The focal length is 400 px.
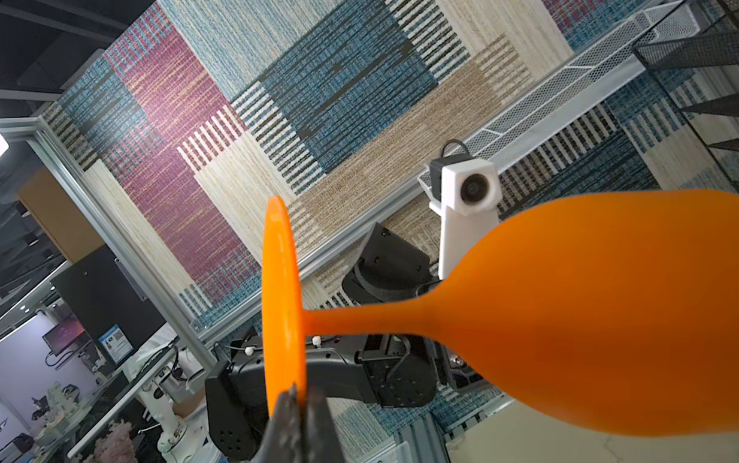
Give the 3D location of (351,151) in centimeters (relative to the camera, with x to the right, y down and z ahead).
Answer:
(-3.8, -14.3, 75.6)

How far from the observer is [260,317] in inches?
32.43

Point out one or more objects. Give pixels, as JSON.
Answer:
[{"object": "orange wine glass", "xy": [632, 317]}]

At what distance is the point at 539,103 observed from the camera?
27.95 inches

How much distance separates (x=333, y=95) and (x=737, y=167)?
0.72 meters

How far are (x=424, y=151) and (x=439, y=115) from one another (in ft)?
0.22

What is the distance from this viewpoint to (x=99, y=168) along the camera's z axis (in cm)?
71.1

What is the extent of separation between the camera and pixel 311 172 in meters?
0.76

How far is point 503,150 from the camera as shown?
72.2 centimetres

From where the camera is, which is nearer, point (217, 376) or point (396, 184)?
point (217, 376)

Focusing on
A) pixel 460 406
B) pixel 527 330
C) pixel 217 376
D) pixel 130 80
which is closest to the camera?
pixel 527 330

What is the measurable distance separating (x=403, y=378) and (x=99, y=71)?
71.9cm

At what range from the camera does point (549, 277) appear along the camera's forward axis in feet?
0.46

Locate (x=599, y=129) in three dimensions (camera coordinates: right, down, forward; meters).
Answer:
(0.400, -0.177, 0.789)

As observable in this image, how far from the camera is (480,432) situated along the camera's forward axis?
80.7 cm

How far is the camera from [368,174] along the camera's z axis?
0.77 meters

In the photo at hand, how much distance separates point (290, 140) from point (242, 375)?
0.41m

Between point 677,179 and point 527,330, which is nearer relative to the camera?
point 527,330
